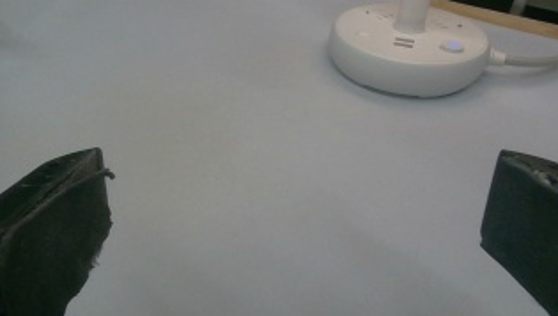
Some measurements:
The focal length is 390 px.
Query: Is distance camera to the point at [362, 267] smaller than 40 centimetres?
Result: Yes
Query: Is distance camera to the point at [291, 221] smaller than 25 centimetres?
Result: Yes
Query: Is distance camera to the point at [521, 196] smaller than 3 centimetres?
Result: No
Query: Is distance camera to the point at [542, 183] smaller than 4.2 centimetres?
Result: No
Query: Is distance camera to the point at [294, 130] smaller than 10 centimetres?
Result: No
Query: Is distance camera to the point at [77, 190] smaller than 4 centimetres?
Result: No
